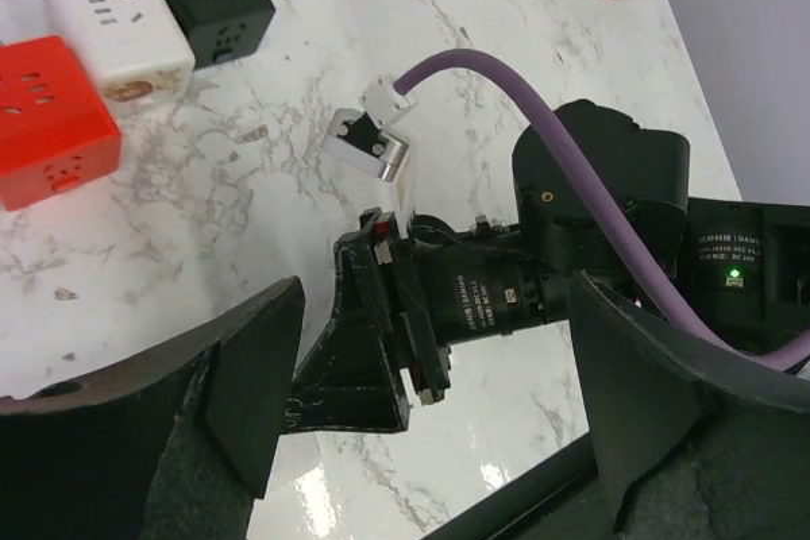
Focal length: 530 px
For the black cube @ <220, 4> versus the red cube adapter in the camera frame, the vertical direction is up.
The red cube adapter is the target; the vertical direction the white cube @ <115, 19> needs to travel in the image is down.
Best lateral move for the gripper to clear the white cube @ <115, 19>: right.
